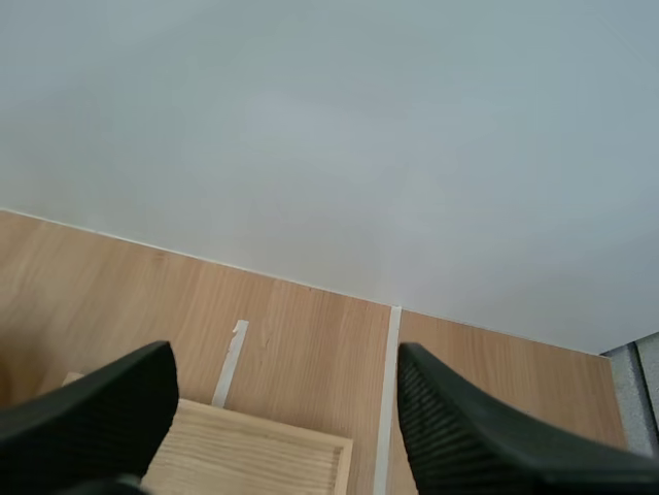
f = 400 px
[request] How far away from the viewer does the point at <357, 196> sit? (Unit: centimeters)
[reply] That's 31.4 centimeters.
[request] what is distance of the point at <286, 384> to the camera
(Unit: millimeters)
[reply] 399 millimeters from the camera.
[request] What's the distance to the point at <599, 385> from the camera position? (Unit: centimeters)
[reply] Roughly 45.7 centimeters from the viewpoint.
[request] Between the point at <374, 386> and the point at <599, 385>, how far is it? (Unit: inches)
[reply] 10.6 inches or so.
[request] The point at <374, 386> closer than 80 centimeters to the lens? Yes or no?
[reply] yes
